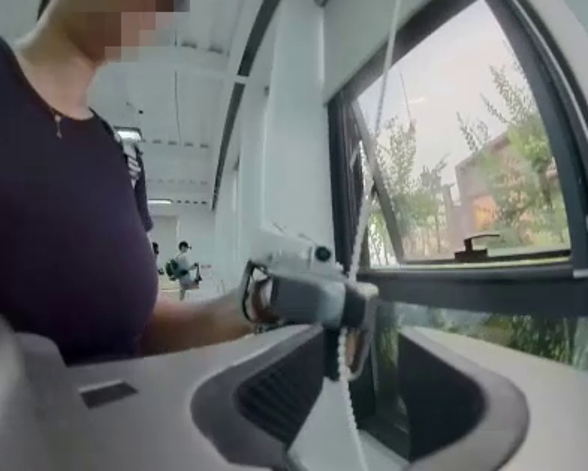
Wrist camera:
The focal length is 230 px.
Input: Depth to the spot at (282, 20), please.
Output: 81.2cm
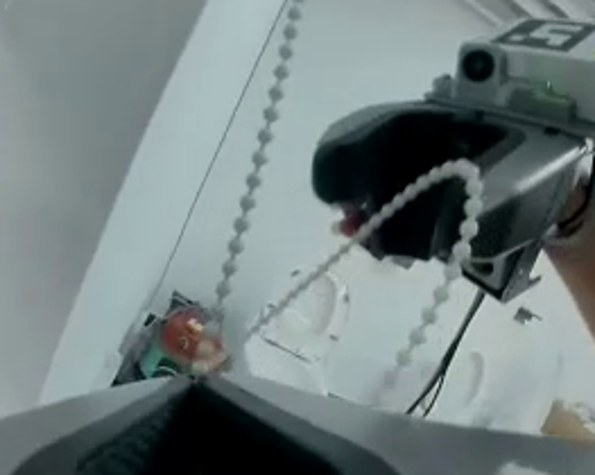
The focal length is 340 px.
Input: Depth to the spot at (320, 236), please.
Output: 181.6cm
